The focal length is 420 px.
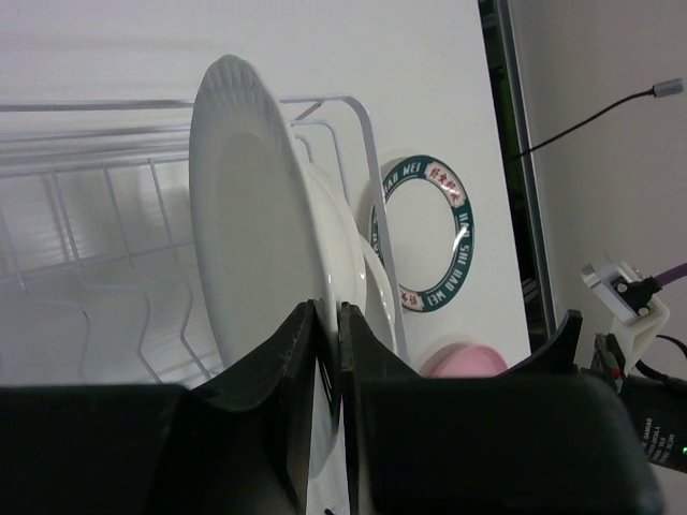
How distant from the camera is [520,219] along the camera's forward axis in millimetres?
821

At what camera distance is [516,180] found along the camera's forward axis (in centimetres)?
79.7

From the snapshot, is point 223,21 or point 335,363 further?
point 223,21

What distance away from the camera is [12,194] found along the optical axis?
0.850 feet

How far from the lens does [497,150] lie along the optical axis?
1.950 ft

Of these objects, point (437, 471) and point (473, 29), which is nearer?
point (437, 471)

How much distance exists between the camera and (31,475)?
0.098ft

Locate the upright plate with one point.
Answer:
(252,236)

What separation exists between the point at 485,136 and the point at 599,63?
0.899ft

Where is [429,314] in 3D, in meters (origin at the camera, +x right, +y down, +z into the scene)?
(0.099, 0.069, 0.509)

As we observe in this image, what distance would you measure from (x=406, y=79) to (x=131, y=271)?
1.162ft

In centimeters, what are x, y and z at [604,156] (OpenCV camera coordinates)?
(43.3, -17.2, 70.1)

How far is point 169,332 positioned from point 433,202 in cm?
32.5

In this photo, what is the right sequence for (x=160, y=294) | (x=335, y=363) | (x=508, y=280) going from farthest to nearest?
(x=508, y=280) > (x=160, y=294) > (x=335, y=363)

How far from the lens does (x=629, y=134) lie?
66.6 cm

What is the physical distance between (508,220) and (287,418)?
23.80 inches

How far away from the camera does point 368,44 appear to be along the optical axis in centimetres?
44.0

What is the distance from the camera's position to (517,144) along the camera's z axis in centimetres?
76.6
